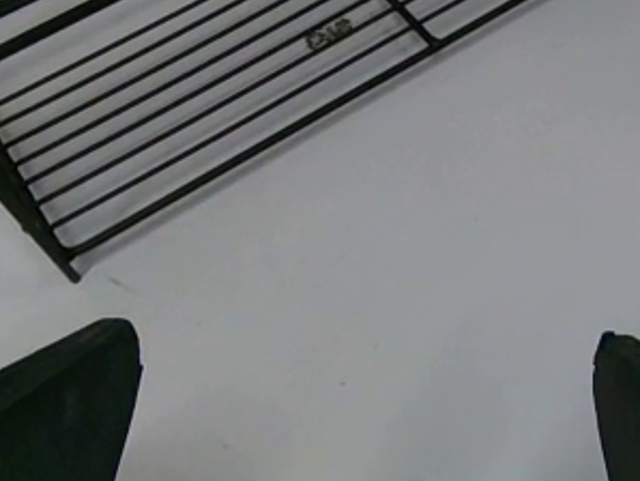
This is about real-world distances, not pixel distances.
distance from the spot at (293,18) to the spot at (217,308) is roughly one hundred seventy-one millimetres
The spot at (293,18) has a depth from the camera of four hundred sixty-three millimetres.
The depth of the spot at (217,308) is three hundred ninety-two millimetres.
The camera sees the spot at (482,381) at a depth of three hundred sixty-three millimetres.
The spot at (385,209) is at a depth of four hundred seven millimetres.
